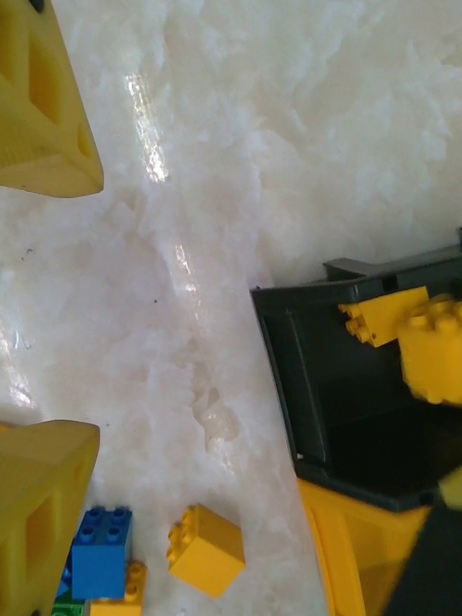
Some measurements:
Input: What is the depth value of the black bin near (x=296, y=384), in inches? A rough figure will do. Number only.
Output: 9
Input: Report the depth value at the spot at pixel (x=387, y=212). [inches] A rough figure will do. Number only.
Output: 10
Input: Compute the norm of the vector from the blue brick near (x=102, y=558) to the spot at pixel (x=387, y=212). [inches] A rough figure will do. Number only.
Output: 11
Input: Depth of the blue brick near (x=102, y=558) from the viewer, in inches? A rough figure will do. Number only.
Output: 10
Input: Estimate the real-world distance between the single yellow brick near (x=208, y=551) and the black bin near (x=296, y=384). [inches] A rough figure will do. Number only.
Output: 5
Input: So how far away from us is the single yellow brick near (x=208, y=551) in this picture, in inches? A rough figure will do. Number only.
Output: 10
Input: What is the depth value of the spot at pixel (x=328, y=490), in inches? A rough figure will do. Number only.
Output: 9
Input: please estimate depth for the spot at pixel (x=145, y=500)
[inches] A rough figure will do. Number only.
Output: 11
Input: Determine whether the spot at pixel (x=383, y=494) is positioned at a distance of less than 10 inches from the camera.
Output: yes
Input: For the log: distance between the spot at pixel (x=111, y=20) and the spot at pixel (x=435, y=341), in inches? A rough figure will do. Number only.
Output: 10
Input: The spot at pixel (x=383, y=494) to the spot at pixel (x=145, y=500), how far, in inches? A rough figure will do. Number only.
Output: 6
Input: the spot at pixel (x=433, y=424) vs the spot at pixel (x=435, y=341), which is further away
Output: spot at pixel (x=433, y=424)
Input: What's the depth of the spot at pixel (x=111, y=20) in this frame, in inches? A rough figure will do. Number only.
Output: 9
